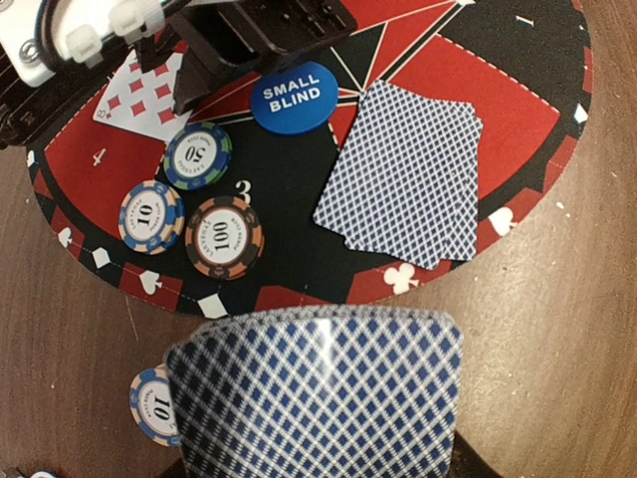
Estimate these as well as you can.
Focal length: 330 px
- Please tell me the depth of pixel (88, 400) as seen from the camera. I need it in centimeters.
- ~16.6 cm
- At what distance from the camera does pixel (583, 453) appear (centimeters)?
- ~13.1 cm
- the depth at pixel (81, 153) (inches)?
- ~7.3 in
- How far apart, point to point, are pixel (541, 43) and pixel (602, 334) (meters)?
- ~0.183 m
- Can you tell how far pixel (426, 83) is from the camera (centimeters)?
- ~16.3 cm
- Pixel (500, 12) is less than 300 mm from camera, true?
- yep
